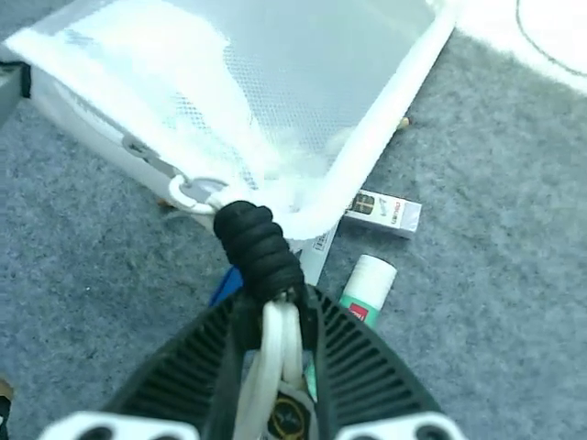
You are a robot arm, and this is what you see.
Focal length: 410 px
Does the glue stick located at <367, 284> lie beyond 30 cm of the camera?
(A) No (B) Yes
(A) No
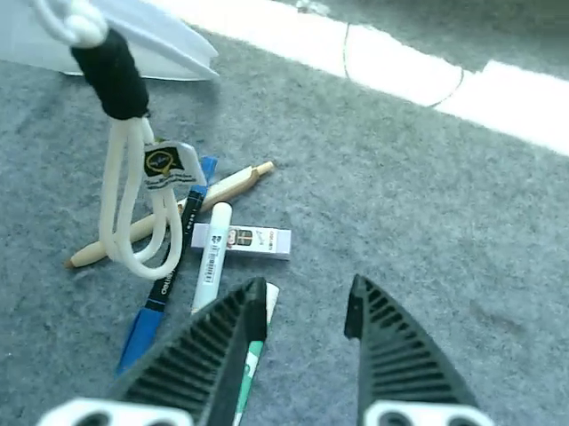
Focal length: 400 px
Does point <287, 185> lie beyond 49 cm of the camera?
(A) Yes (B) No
(B) No
